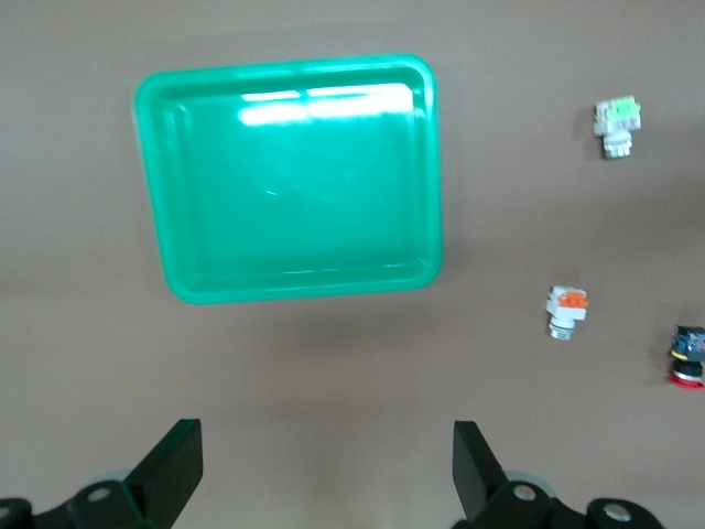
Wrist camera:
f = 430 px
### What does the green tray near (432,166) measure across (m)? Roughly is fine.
Looks like 0.33 m.

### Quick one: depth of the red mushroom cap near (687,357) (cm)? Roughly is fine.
54 cm from the camera.

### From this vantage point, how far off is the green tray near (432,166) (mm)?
483 mm.

